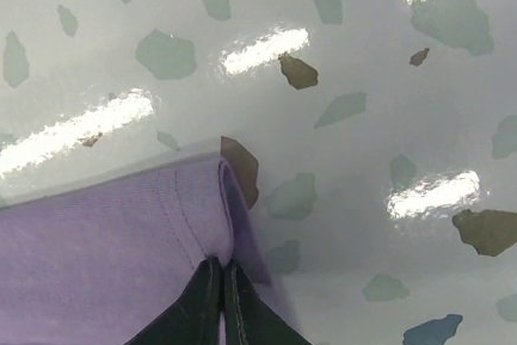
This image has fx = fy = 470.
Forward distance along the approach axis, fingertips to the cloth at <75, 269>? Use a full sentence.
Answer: Along the tool axis, the cloth at <75, 269> sits beyond the tool tip by 0.010 meters.
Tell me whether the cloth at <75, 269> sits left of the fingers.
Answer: Yes
